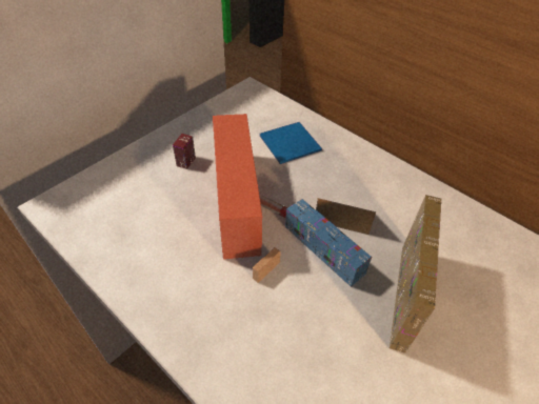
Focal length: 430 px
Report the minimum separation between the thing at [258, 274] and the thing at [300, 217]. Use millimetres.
55 millimetres.
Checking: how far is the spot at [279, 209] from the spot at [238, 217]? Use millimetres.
140 millimetres.
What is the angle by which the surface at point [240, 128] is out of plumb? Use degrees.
90 deg.
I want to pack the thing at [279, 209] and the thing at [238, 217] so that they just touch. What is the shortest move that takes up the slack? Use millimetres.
6 millimetres.
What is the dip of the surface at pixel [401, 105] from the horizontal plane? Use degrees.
90 deg.
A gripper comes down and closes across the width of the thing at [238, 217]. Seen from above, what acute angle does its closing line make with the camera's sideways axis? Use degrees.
9 deg.
